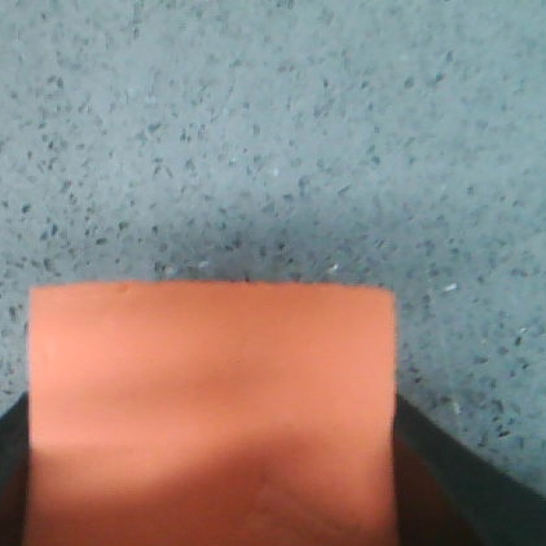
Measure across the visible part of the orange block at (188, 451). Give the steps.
True size ≈ 5.5 cm
Endpoints: (31, 451), (391, 451)
Size in pixels = 391 - 31 = 360 px
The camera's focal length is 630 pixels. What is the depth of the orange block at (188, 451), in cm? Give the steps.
Depth = focal length * true size / size in pixels = 630 * 5.5 / 360 = 9.6 cm
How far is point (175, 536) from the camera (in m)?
0.09
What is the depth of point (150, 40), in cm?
19.3
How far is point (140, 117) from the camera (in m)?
0.18
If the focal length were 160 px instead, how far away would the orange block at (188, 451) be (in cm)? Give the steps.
Depth = focal length * true size / size in pixels = 160 * 5.5 / 360 = 2.4 cm
